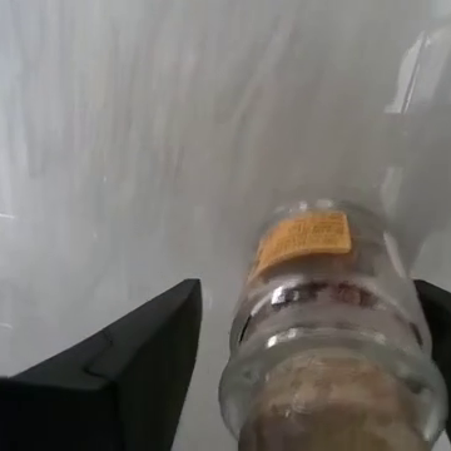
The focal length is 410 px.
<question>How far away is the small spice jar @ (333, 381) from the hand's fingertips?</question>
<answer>2.1 inches from the fingertips.</answer>
